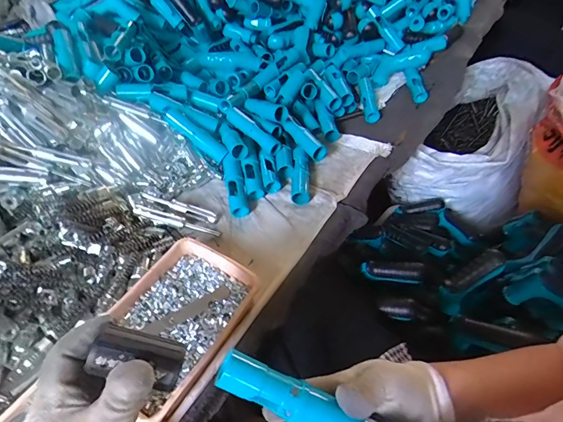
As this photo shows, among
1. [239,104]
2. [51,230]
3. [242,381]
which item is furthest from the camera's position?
[239,104]

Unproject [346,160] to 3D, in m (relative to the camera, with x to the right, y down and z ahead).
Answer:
(0.122, -0.096, 0.685)

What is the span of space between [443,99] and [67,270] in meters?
0.87

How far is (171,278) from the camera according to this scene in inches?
19.57

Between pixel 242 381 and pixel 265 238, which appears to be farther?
pixel 265 238

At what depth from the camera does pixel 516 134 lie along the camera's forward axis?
84.7cm

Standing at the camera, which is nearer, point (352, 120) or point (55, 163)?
point (55, 163)

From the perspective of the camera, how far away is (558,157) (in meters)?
0.70

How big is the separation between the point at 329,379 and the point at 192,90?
0.59 m

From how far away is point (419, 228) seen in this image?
0.81 meters

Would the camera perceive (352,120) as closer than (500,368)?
No

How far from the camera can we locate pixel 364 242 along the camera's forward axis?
30.81 inches

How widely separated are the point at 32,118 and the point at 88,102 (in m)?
0.09

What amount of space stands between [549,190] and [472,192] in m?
0.16

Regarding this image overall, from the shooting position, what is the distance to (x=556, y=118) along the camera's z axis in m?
0.69

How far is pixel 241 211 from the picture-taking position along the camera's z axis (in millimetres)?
577

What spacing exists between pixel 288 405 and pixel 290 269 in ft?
0.79

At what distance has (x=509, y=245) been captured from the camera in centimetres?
76.5

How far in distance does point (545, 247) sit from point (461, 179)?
224 mm

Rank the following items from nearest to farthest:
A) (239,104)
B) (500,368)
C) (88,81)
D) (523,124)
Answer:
(500,368)
(88,81)
(239,104)
(523,124)

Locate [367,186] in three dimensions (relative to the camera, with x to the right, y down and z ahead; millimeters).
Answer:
(153, -44, 647)

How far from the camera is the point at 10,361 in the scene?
42.7 cm

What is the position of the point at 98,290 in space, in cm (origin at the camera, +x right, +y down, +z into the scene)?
(-24.3, 10.6, 48.3)
